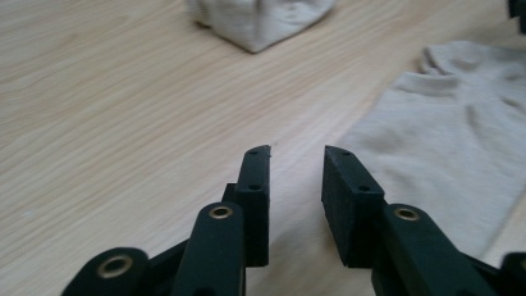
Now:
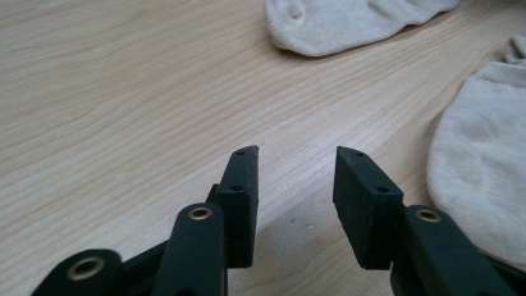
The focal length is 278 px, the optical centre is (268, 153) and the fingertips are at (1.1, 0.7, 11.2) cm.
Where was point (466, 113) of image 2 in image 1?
[368, 128]
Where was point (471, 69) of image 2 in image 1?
[389, 80]
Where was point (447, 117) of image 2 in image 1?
[348, 133]
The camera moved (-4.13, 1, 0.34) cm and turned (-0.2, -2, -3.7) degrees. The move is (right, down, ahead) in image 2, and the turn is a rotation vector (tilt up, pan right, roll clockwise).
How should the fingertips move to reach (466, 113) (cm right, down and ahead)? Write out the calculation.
Match in image 1: (368, 128)
Lens distortion: small
Without the rotation = (368, 128) rotated by (0.2, 2, 3.7) degrees = (381, 134)
Shift in x = 381 - 466 = -85 px
Pixels from centre = 381 - 268 = 113 px
Depth = (focal length * move right - pixels from centre * move ahead) / shift = (278 * (-4.13) - 113 * 0.34) / (-85) = (-1148.14 - 38.42) / (-85) = -1186.56 / (-85) = 14.0 cm
Right of the camera = (x - centre x) * depth / focal length = (466 - 268) * 14.0 / 278 = 10.0 cm
Down from the camera = (y - centre y) * depth / focal length = (113 - 153) * 14.0 / 278 = -2.0 cm
Offset = (right, down, depth) - fingertips = (10.0, -2.0, 14.0) - (1.1, 0.7, 11.2) = (8.9, -2.7, 2.8) cm
If I closed now, would that point be between the fingertips? no
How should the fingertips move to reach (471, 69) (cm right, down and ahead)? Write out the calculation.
Match in image 1: (389, 80)
Lens distortion: small
Without the rotation = (389, 80) rotated by (0.2, 2, 3.7) degrees = (405, 86)
Shift in x = 405 - 471 = -66 px
Pixels from centre = 405 - 268 = 137 px
Depth = (focal length * move right - pixels from centre * move ahead) / shift = (278 * (-4.13) - 137 * 0.34) / (-66) = (-1148.14 - 46.58) / (-66) = -1194.72 / (-66) = 18.1 cm
Right of the camera = (x - centre x) * depth / focal length = (471 - 268) * 18.1 / 278 = 13.2 cm
Down from the camera = (y - centre y) * depth / focal length = (69 - 153) * 18.1 / 278 = -5.5 cm
Offset = (right, down, depth) - fingertips = (13.2, -5.5, 18.1) - (1.1, 0.7, 11.2) = (12.1, -6.2, 6.9) cm
If I closed now, would that point be between the fingertips? no
